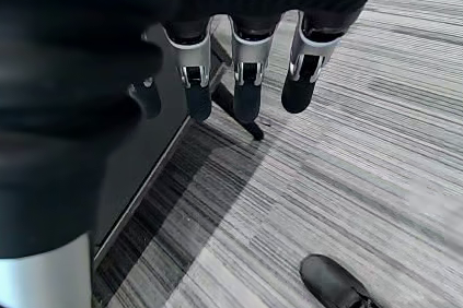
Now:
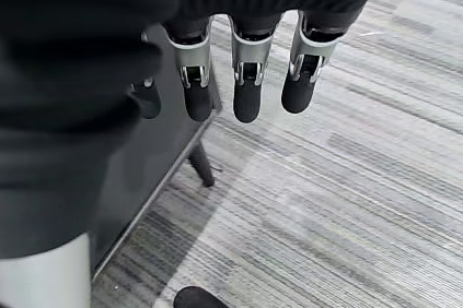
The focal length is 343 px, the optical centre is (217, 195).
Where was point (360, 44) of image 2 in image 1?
out of view
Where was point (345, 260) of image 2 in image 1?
[375, 196]
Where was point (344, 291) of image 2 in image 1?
[372, 223]
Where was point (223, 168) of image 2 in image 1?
[271, 123]
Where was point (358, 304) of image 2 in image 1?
[385, 235]
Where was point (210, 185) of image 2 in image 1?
[260, 138]
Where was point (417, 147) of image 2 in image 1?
out of view
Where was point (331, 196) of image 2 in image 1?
[367, 137]
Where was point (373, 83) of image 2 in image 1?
[423, 20]
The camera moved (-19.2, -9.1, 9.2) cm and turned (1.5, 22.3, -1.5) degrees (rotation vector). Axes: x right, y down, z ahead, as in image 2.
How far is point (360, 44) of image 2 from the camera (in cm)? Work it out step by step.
Match in image 1: out of view, so can't triangulate
Depth by eye ~ 73.5 cm
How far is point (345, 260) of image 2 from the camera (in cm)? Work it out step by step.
Match in image 1: (375, 196)
Lens distortion: small
Without the rotation = (375, 196) rotated by (-1.5, -22.3, 1.5) degrees = (231, 207)
Disparity in x = 231 - 345 = -114 px
Pixels from centre = 231 - 217 = 14 px
Depth = (focal length * move right - pixels from centre * move ahead) / disparity = (343 * (-19.2) - 14 * 9.2) / (-114) = (-6585.6 - 128.8) / (-114) = -6714.4 / (-114) = 58.9 cm
